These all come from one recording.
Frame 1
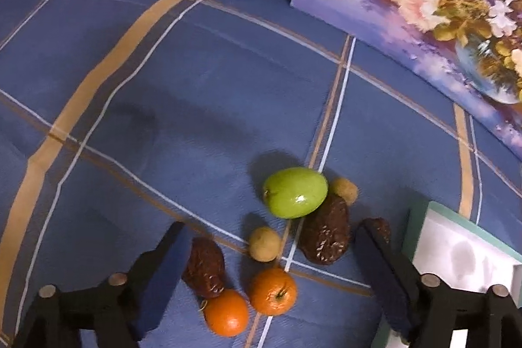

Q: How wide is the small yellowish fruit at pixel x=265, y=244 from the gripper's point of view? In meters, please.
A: 0.026 m.
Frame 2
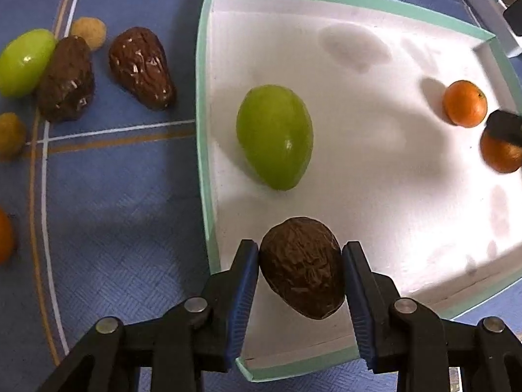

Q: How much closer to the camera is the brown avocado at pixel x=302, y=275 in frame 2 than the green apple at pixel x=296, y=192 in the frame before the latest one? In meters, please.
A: 0.086 m.
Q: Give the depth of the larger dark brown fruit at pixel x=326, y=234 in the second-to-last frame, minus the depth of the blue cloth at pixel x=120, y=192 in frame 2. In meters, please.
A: 0.047 m.
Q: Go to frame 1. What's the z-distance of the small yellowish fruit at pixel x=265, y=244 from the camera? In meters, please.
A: 0.184 m.
